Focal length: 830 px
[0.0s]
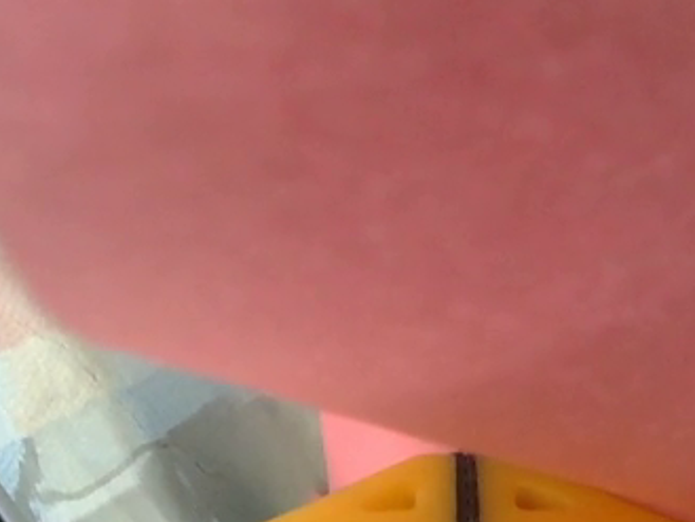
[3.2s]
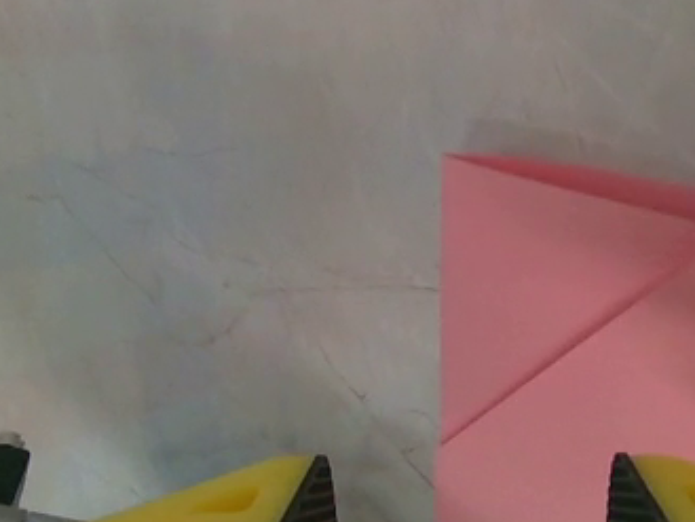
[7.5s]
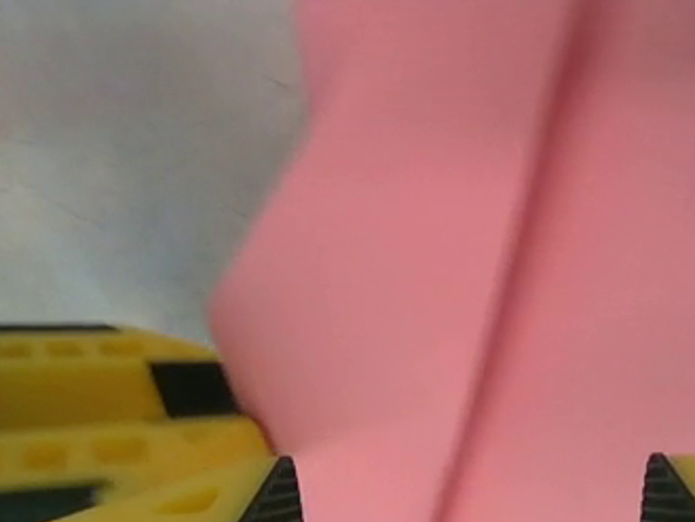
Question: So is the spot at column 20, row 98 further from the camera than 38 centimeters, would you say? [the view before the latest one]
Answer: no

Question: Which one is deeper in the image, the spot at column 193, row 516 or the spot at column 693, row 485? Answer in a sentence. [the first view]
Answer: The spot at column 193, row 516 lies farther out.

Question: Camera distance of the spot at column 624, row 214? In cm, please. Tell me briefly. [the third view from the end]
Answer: 6.3 centimeters from the camera.

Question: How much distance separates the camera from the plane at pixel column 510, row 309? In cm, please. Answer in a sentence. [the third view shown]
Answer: It's 15.8 centimeters away.

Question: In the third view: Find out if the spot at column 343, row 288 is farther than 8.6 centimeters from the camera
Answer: yes

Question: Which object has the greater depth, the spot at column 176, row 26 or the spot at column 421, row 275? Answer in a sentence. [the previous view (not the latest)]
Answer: The spot at column 176, row 26 is more distant.

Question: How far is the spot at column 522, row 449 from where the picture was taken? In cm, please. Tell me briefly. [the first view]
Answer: Somewhere near 8.4 centimeters.

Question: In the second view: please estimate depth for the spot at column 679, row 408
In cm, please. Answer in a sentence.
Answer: It's 11.8 centimeters away.

